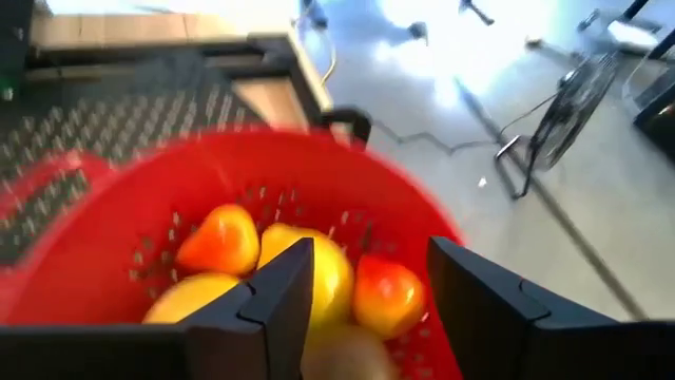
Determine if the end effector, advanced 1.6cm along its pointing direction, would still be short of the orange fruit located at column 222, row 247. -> yes
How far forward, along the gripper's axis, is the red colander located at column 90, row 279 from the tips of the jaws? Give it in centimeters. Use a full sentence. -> Only counting the approach direction, the red colander located at column 90, row 279 is forward of the fingertip plane by 0.7cm.
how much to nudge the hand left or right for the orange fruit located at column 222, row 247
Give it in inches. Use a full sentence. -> The side offset from the fingertips to the orange fruit located at column 222, row 247 works out to 2.4in left.
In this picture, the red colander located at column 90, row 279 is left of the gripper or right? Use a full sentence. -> To grasp the red colander located at column 90, row 279, the jaws have to slide left.
